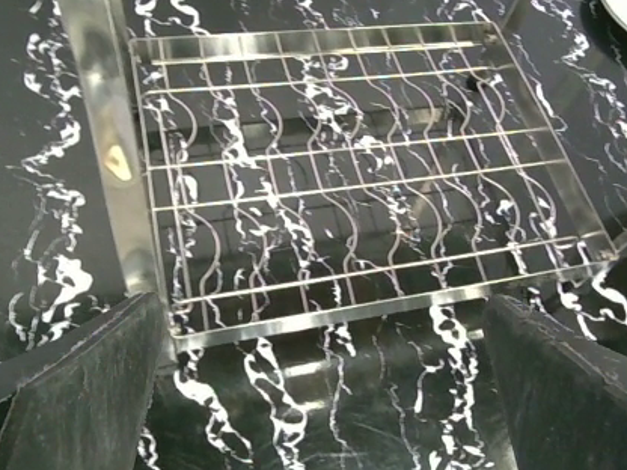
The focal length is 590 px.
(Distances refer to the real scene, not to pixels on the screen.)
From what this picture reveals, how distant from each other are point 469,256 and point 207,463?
292mm

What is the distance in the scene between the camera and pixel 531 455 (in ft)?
0.389

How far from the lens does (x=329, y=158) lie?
0.582 metres

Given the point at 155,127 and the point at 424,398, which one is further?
the point at 155,127

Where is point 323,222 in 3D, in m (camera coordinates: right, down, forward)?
(0.009, -0.012, 0.545)

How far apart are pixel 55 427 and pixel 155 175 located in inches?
18.72

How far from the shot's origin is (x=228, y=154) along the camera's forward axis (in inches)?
22.41

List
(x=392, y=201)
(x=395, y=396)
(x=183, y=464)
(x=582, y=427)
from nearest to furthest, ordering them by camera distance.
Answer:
(x=582, y=427), (x=183, y=464), (x=395, y=396), (x=392, y=201)

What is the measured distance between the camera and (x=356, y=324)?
502 millimetres

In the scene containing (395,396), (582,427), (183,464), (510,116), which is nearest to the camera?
(582,427)

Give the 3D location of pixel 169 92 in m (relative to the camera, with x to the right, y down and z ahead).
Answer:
(-0.143, -0.142, 0.589)

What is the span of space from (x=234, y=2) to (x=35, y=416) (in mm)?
661

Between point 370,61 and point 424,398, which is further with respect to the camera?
point 370,61

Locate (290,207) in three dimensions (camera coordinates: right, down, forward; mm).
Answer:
(-21, -26, 549)

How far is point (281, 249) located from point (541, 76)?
393 millimetres

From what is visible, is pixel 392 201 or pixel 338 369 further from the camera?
pixel 392 201

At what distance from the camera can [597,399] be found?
8.9 centimetres

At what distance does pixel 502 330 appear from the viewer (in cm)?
13.8

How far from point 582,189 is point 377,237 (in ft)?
0.733

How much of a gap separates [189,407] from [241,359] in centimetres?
5.4

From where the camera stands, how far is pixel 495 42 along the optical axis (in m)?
0.697

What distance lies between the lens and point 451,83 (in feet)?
2.156

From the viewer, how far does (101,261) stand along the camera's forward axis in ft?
1.637
